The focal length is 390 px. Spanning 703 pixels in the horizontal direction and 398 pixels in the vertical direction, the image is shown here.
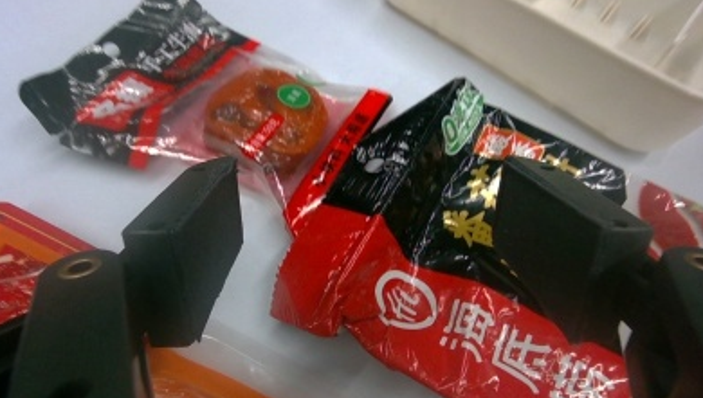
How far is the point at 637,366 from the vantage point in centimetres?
6.7

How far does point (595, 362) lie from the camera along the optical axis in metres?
0.135

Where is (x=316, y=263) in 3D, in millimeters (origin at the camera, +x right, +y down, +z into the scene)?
(-13, 25, 148)

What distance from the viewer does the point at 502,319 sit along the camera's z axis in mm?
143

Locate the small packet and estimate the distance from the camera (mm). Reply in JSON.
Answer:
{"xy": [213, 101], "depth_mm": 195}

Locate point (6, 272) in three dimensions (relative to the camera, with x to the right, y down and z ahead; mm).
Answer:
(-131, 28, 144)

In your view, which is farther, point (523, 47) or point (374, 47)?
point (374, 47)

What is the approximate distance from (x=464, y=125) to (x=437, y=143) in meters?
0.023

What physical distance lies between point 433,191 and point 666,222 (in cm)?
10.3

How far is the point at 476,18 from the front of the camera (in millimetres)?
242

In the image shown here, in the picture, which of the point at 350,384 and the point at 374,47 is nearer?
the point at 350,384

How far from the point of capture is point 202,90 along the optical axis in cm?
20.2

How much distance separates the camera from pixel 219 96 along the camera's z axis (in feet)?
0.649

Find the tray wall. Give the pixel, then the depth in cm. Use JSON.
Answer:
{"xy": [575, 65], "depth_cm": 21.6}

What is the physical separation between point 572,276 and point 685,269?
0.059 ft

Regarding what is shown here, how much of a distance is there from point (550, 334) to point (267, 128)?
0.145m

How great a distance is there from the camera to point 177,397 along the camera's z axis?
126 mm

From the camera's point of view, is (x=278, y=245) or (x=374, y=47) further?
(x=374, y=47)

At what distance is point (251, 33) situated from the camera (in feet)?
0.835
